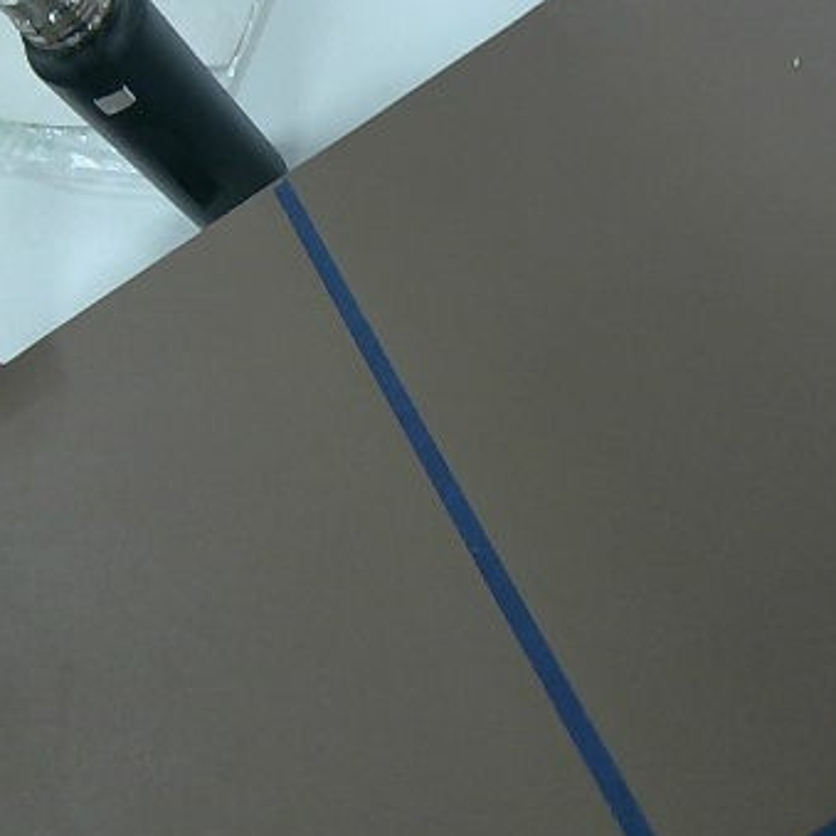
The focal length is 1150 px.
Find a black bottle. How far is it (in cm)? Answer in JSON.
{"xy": [99, 43], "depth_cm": 58.1}
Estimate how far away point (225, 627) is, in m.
0.517
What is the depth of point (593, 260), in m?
0.549
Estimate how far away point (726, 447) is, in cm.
49.0
